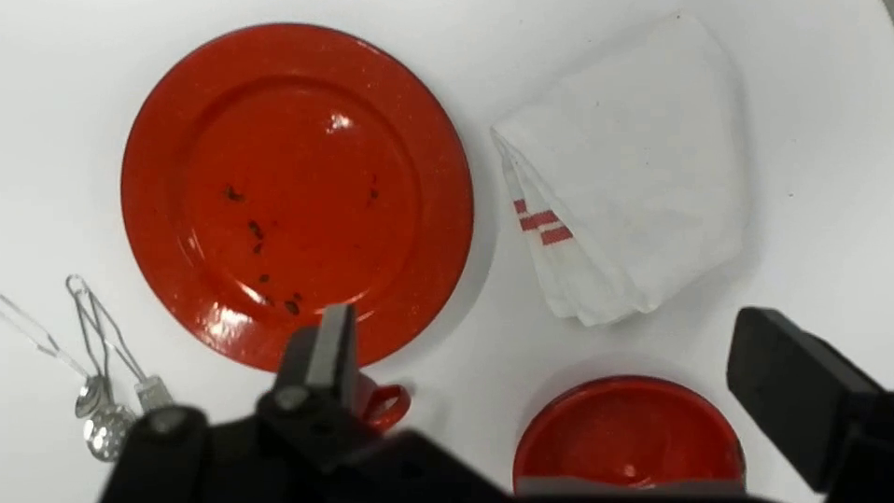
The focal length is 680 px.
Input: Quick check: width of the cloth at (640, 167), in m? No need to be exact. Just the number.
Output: 0.17
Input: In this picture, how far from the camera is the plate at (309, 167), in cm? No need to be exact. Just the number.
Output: 51
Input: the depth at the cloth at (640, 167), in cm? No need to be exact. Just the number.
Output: 49
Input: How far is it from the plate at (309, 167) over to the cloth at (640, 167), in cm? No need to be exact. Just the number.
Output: 24
